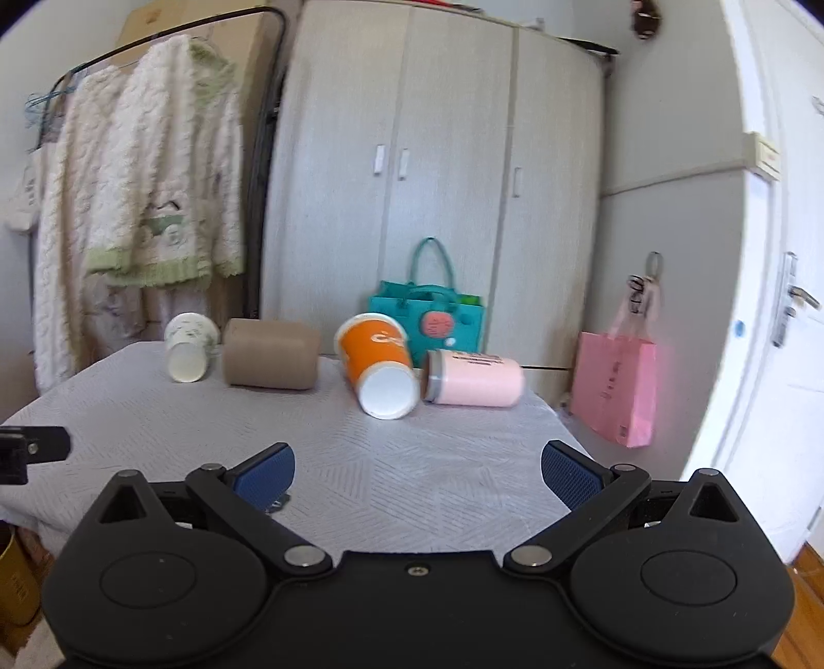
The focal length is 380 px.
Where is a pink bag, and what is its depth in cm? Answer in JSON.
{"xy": [613, 386], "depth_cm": 91.0}
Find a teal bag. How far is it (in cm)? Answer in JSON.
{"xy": [436, 317], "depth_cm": 92.7}
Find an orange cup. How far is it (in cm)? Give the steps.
Pixel: (370, 342)
Edges: (348, 380), (408, 353)
Apparent size = √((408 − 348)² + (380 − 353)²) = 66 px
True size ≈ 6.8 cm
Depth = focal length × true size ÷ apparent size = 380 × 6.8 ÷ 66 = 39.2 cm
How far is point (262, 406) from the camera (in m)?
0.363
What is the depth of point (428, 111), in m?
0.965
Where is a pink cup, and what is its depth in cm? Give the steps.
Pixel: (453, 377)
Edges: (470, 405), (476, 353)
Apparent size = √((476 − 470)² + (405 − 353)²) = 52 px
True size ≈ 5.8 cm
Depth = focal length × true size ÷ apparent size = 380 × 5.8 ÷ 52 = 42.4 cm
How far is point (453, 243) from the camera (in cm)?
109.9
